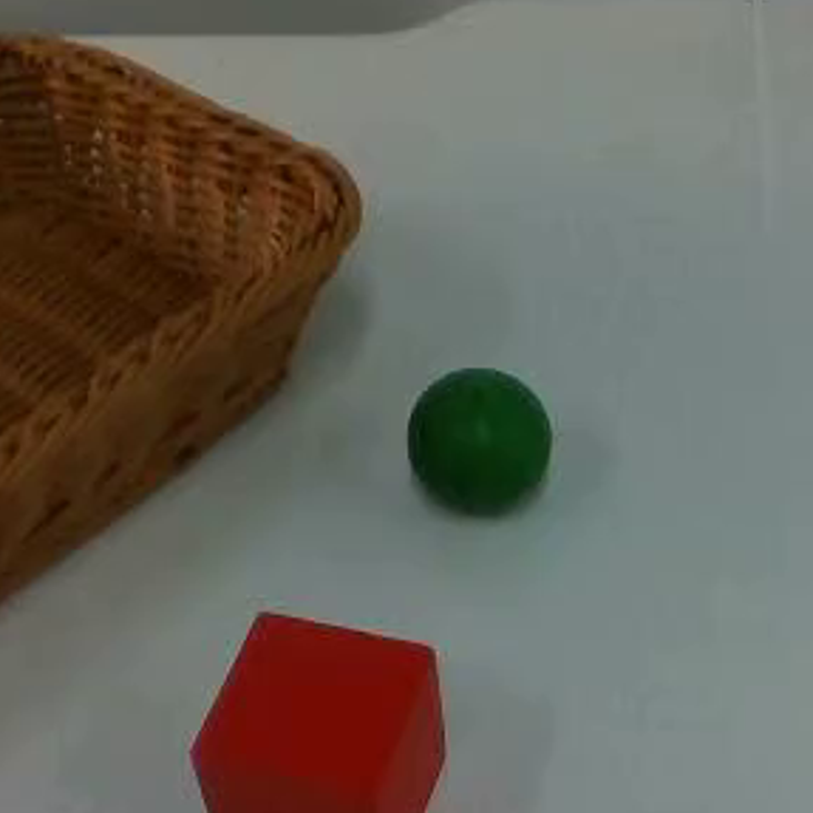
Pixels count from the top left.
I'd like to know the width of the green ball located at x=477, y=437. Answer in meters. About 0.043 meters.
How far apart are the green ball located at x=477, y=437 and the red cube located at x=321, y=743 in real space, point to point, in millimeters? About 130 millimeters apart.
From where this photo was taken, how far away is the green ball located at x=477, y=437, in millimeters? Roughly 516 millimeters.
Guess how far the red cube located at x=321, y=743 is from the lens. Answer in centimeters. It's roughly 42.6 centimeters from the lens.
